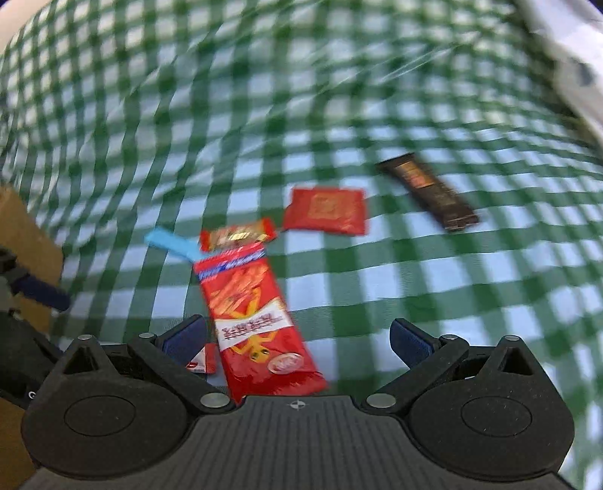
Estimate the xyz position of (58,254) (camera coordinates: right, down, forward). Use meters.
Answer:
(-0.319, 0.003, 0.274)

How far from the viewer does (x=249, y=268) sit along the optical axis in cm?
22.7

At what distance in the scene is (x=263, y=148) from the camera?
0.345 metres

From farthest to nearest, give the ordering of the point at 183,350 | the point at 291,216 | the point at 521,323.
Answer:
the point at 291,216, the point at 521,323, the point at 183,350

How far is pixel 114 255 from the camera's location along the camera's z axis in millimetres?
268

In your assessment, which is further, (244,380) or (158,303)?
(158,303)

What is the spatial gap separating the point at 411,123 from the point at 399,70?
0.299 ft

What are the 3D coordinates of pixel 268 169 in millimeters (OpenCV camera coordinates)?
(-35, -95, 317)

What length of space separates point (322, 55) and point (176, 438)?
443 mm

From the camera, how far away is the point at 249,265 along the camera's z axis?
0.756ft

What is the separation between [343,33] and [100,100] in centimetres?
43.0

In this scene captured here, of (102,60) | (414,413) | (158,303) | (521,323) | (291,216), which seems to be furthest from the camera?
(102,60)

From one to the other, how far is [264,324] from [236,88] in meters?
0.331

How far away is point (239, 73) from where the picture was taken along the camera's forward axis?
1.112 feet

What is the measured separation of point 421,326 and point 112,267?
11.75 inches

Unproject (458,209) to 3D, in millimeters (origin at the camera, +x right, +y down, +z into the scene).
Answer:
(147, -39, 230)

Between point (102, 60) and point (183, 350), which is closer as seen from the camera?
point (183, 350)

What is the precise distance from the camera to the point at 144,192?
32.7 centimetres

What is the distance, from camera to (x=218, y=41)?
12.43 inches

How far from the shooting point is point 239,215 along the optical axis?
0.905 ft

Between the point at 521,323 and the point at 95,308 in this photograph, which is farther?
the point at 95,308

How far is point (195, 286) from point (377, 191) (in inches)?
7.68

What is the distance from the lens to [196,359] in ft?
0.601
